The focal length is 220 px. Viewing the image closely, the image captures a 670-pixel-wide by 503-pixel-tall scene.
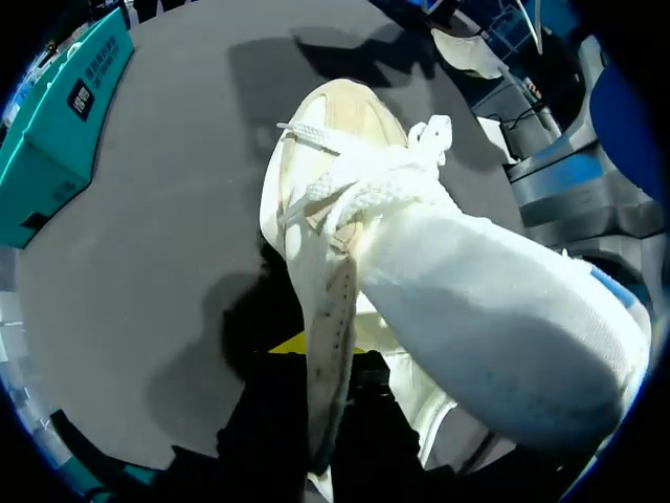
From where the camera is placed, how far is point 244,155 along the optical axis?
0.191 metres

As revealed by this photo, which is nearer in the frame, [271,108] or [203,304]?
[203,304]

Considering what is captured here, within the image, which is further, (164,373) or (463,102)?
(463,102)

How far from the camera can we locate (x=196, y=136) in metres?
0.182

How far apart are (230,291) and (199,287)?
30 millimetres

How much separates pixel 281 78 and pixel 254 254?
0.221 metres

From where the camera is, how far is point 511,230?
10.06 inches

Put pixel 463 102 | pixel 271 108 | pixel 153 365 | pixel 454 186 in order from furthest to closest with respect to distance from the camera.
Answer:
pixel 463 102 > pixel 454 186 > pixel 271 108 > pixel 153 365

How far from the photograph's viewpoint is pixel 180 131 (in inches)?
7.05

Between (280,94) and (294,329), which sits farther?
(280,94)

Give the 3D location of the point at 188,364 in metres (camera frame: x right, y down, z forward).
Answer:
(-0.129, 0.105, 0.156)

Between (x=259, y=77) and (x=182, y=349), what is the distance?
0.317 m

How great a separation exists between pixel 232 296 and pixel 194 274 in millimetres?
41

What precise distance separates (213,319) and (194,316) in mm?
19

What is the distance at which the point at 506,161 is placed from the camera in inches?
23.52

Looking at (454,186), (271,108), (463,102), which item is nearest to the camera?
(271,108)

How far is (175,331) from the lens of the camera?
15.8 centimetres

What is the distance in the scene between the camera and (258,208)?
0.188 metres

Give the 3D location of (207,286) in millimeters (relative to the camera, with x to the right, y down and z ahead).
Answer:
(-104, 31, 171)

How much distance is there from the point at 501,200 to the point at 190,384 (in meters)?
0.463

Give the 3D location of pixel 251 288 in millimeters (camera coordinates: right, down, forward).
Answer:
(-65, 32, 179)

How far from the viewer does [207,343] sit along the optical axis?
0.164 metres

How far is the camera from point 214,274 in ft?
0.568
